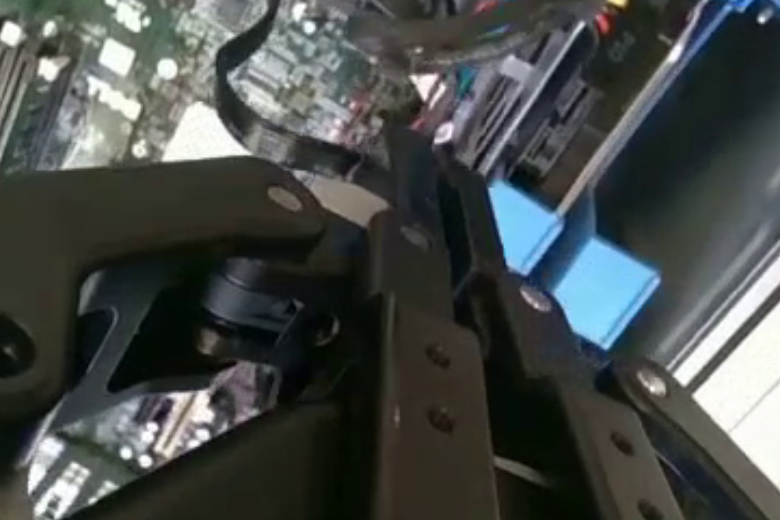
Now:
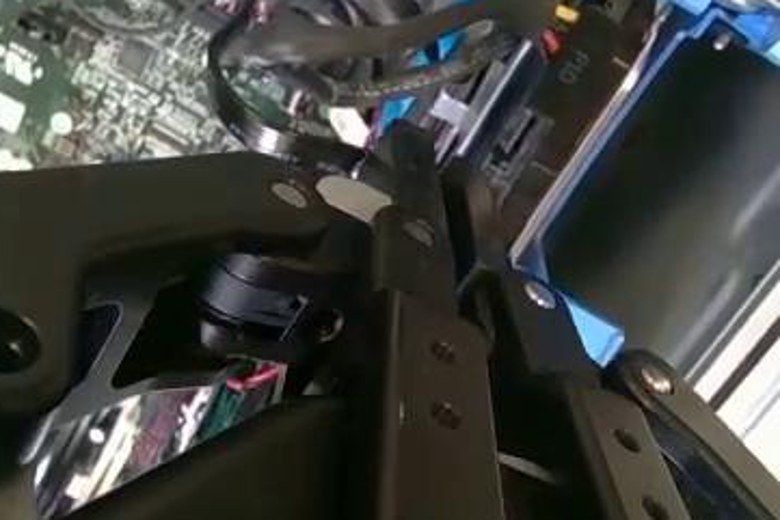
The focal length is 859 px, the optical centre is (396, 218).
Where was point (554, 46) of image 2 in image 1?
[605, 27]
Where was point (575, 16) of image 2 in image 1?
[625, 0]
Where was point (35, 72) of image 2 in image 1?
[143, 21]
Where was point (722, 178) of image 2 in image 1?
[765, 135]
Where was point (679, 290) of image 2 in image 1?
[717, 236]
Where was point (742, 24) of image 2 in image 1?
out of view
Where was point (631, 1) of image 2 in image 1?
out of view
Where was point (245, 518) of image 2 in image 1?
on the gripper
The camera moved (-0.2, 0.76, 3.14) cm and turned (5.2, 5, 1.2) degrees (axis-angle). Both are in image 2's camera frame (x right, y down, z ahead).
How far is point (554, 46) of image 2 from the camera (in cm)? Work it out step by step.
Match in image 1: (605, 27)
Lens distortion: small
Corrected for the turn = (605, 27) rotated by (-5.2, -5, -1.2) degrees = (521, 107)
Shift in y = 107 − 46 = 61 px
Pixels from centre = 107 − 218 = -111 px
Depth = (focal length × move down − pixels from centre × move ahead) ÷ shift = (859 × 0.76 − (-111) × 3.14) ÷ 61 = (652.84 − (-348.54)) ÷ 61 = 1001.38 ÷ 61 = 16.4 cm
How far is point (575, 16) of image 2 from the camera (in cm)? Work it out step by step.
Match in image 1: (625, 0)
Lens distortion: small
Corrected for the turn = (625, 0) rotated by (-5.2, -5, -1.2) degrees = (539, 81)
Shift in y = 81 − 16 = 65 px
Pixels from centre = 81 − 218 = -137 px
Depth = (focal length × move down − pixels from centre × move ahead) ÷ shift = (859 × 0.76 − (-137) × 3.14) ÷ 65 = (652.84 − (-430.18)) ÷ 65 = 1083.02 ÷ 65 = 16.7 cm
